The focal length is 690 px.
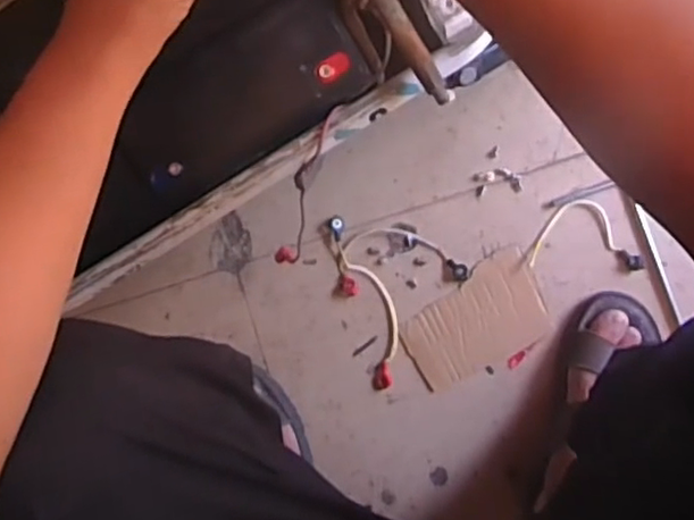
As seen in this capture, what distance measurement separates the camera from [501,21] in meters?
0.254

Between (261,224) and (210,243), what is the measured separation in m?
0.064

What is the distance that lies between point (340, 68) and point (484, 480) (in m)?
0.527

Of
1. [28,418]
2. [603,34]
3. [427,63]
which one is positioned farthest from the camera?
[427,63]

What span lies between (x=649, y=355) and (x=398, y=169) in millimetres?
473

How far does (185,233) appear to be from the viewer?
0.534 metres

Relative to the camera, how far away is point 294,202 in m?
0.814

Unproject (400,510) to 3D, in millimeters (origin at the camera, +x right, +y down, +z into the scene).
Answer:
(64, 292, 811)

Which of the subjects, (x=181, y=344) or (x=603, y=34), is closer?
(x=603, y=34)

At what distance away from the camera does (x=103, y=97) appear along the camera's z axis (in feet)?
1.242

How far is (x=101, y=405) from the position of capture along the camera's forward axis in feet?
1.194

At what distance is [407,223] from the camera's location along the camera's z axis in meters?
0.805

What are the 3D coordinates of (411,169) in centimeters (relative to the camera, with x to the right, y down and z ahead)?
(7.8, -10.7, 80.9)

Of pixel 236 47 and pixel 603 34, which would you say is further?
pixel 236 47

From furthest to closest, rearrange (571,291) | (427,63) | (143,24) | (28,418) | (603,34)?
(571,291)
(427,63)
(143,24)
(28,418)
(603,34)

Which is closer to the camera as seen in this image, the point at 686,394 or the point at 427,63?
the point at 686,394

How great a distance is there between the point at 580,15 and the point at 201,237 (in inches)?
25.52

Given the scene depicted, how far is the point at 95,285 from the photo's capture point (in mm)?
547

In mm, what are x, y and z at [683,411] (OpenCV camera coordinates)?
(182, 82, 364)

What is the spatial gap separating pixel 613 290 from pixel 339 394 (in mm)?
338

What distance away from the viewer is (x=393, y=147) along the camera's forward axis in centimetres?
80.9

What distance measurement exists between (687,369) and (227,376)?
10.54 inches

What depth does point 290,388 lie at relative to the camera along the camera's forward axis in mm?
811
